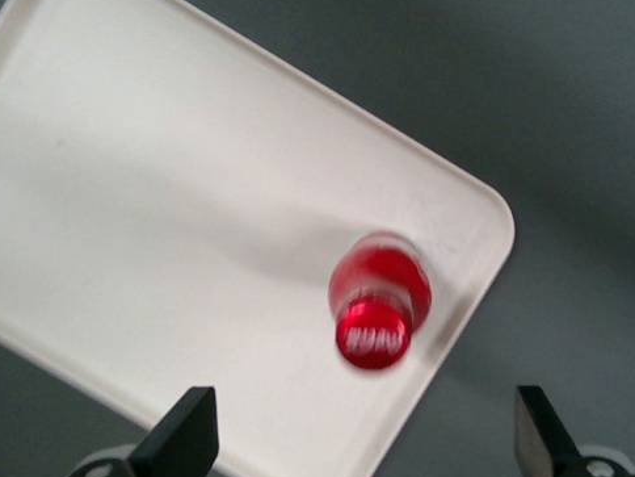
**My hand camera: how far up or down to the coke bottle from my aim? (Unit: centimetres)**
up: 1.4 cm

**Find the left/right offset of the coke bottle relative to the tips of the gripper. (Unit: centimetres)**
right: 0.4 cm

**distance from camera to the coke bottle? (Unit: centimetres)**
20.9 cm

